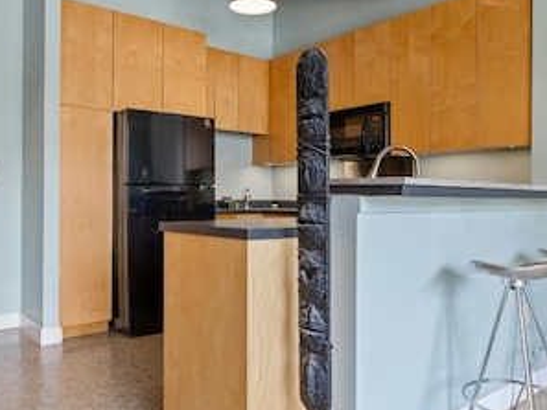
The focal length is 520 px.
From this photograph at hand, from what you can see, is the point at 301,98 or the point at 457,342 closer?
the point at 301,98

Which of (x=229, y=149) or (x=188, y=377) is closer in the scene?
(x=188, y=377)

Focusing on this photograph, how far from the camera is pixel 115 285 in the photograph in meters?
4.20

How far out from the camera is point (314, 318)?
1.76 m

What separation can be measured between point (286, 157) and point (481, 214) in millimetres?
3070

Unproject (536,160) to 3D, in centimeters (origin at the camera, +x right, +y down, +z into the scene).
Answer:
(167, -28, 330)

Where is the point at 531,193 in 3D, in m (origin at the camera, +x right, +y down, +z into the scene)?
(1.20, -0.05, 2.43)

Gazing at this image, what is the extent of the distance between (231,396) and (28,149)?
3.06 m

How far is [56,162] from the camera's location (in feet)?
12.6

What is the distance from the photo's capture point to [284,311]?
75.9 inches

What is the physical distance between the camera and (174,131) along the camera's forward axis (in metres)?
4.30

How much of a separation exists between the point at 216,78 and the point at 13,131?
194cm

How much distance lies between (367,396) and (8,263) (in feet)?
11.0

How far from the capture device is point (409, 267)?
2.03 metres

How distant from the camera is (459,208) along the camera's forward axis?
2.28m

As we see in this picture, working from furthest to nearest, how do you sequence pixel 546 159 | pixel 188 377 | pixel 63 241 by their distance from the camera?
pixel 63 241
pixel 546 159
pixel 188 377

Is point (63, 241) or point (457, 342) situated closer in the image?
point (457, 342)

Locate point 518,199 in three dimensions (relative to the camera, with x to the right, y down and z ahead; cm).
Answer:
(125, -3, 265)

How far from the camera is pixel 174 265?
2.21 m

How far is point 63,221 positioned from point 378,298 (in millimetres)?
2846

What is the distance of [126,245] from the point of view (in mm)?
4080

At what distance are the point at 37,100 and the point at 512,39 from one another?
341 cm

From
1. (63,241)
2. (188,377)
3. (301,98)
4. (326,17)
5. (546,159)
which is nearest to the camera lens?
(301,98)
